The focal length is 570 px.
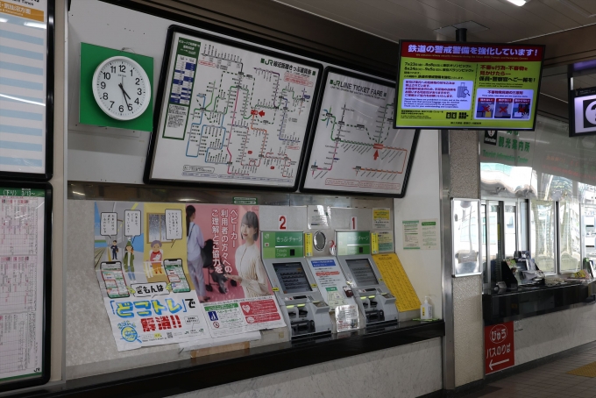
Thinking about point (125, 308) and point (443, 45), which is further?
point (443, 45)

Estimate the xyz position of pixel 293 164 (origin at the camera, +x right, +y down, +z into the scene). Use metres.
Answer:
(-0.04, -0.29, 4.70)

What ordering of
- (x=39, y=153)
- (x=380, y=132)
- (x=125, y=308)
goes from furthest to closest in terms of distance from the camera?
(x=380, y=132), (x=125, y=308), (x=39, y=153)

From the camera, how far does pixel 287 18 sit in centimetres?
434

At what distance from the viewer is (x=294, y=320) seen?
14.5 feet

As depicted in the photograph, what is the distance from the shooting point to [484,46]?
4.46 meters

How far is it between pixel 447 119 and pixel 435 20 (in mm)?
899

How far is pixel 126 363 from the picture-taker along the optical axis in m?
3.48

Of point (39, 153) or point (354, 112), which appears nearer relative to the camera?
point (39, 153)

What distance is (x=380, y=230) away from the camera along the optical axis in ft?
18.5

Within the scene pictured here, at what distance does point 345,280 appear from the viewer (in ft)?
16.7

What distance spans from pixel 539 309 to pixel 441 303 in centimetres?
170

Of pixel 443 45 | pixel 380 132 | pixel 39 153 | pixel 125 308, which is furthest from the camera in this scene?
pixel 380 132

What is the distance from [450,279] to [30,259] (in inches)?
149

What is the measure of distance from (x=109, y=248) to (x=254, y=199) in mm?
1315

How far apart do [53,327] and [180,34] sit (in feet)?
6.58

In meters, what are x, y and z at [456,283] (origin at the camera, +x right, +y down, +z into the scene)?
(1.52, 0.81, 5.48)

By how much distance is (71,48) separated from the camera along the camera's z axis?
342 cm

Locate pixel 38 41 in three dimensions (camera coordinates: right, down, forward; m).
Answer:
(-1.35, -0.82, 2.96)

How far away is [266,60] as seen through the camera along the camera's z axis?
4.28 metres

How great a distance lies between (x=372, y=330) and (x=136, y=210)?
224 centimetres

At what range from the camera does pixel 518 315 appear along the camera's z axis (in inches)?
240
